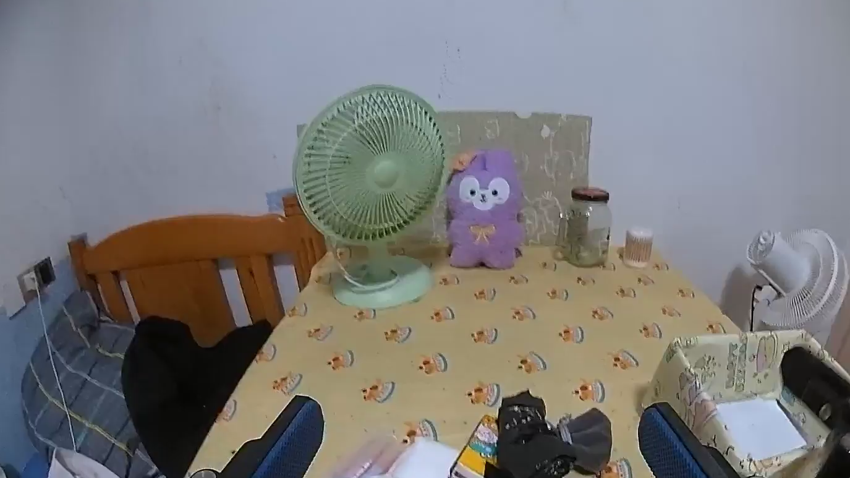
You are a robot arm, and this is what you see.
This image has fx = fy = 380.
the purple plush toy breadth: 13.1 centimeters
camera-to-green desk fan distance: 43.4 centimeters
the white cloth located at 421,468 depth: 28.3 centimeters
